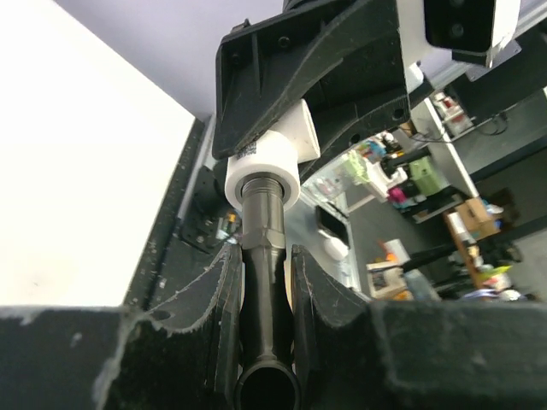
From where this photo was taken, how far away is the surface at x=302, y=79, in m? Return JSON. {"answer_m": 0.170}
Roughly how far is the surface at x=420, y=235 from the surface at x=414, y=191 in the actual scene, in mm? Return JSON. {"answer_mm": 912}
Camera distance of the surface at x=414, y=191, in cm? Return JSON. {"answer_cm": 461.7}
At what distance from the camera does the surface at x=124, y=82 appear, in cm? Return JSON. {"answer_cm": 65.7}
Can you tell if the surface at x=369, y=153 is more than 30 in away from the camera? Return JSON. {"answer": true}
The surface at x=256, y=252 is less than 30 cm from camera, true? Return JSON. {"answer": true}
